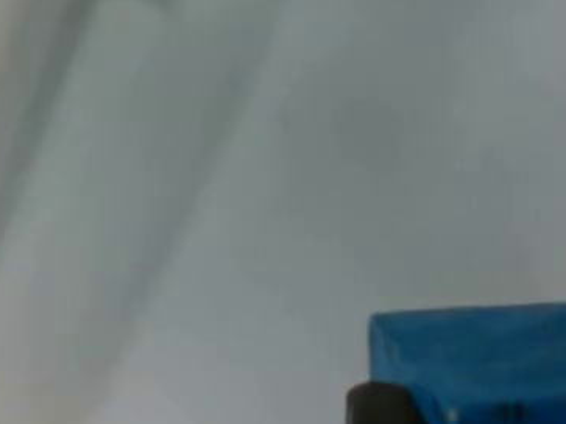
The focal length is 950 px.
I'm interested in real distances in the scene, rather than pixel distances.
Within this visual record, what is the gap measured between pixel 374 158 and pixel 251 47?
2.16 inches

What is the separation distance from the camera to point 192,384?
0.969 ft

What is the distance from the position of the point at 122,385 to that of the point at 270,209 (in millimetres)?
72

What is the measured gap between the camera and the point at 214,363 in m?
0.297

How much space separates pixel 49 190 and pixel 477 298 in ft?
0.465

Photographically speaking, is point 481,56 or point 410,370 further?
point 481,56

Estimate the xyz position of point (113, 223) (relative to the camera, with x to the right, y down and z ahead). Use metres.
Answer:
(-0.054, 0.004, 0.300)

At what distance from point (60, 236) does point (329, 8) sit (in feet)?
0.383

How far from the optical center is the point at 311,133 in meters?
0.312

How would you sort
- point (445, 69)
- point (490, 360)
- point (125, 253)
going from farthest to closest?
point (445, 69) > point (125, 253) > point (490, 360)

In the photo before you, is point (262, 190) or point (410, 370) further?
point (262, 190)

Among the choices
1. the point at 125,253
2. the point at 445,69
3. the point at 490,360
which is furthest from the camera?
the point at 445,69

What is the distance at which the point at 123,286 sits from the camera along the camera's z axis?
0.298 m

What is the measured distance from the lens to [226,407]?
295mm

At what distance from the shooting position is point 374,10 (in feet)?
1.053

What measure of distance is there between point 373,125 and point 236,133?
0.150 feet

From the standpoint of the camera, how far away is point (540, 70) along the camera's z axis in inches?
12.79

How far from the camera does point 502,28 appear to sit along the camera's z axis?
0.325 m

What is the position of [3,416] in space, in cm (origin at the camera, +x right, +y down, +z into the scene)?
(-8.4, 6.2, 28.7)

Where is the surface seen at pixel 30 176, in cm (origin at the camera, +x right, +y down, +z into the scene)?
(-8.0, -1.1, 29.9)

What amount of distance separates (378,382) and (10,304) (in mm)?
201

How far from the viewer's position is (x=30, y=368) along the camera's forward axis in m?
0.290

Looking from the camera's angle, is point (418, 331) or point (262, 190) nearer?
point (418, 331)
